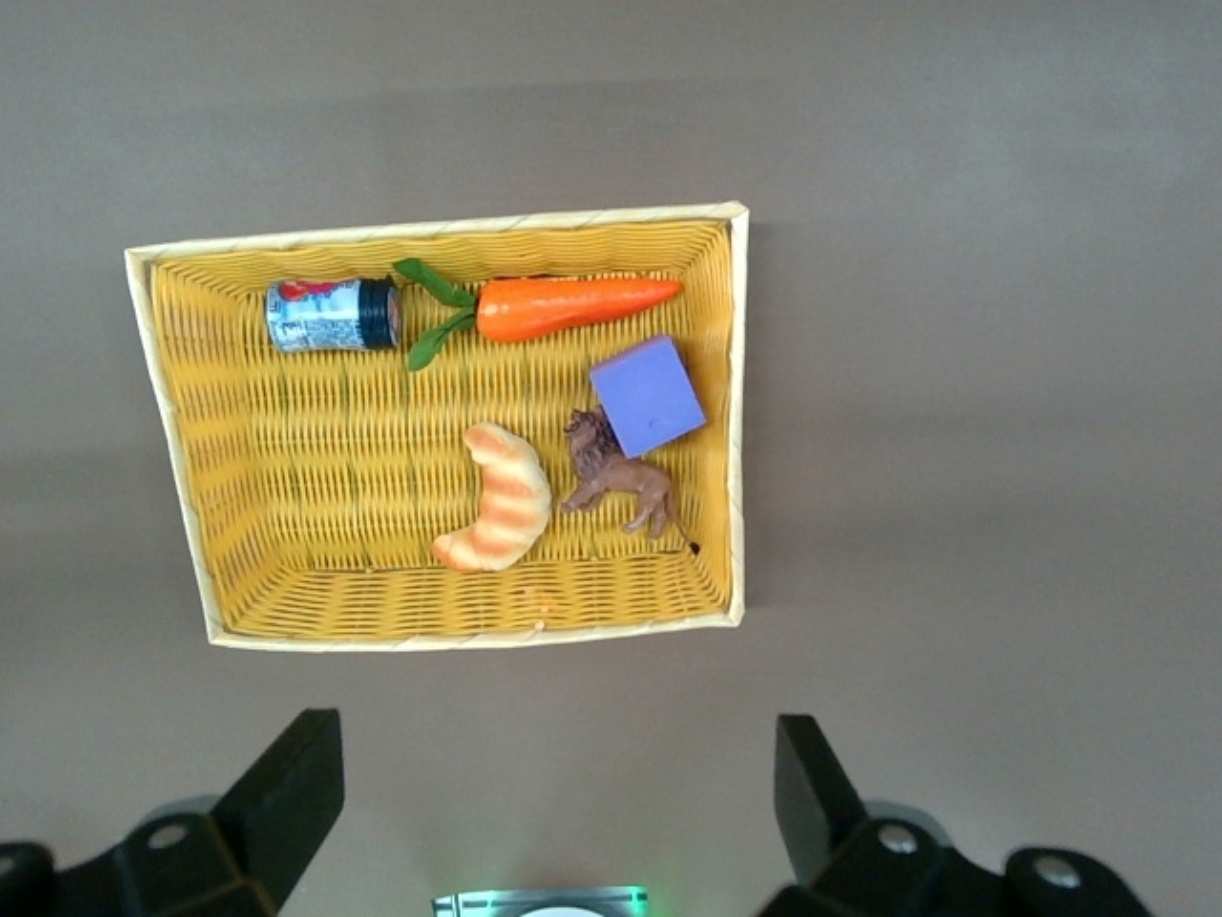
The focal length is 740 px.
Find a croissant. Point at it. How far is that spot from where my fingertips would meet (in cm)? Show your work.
Where the fingertips would meet: pixel (567, 730), depth ≈ 16.4 cm
Croissant: pixel (516, 501), depth ≈ 53.0 cm
Forward = object depth - fingertip depth = 53.0 - 16.4 = 36.6 cm
Right of the fingertips ≈ -6.0 cm
Down from the fingertips ≈ -3.1 cm
Straight-line distance = √(forward² + right² + down²) = √(36.6² + (-6.0)² + (-3.1)²) = 37.2 cm
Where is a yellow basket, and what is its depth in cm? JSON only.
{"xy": [325, 467], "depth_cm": 55.8}
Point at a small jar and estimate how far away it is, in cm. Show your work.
Pixel: (350, 314)
Opposite edges: (266, 317), (397, 313)
Span in the image = √((397 - 266)² + (317 - 313)²) = 131 px
Real span ≈ 8.4 cm
Distance from the camera = focal length × real span / span in the image = 740 × 8.4 / 131 = 47.5 cm
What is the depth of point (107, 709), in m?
0.609
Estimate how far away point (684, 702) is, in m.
0.621
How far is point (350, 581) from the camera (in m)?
0.577
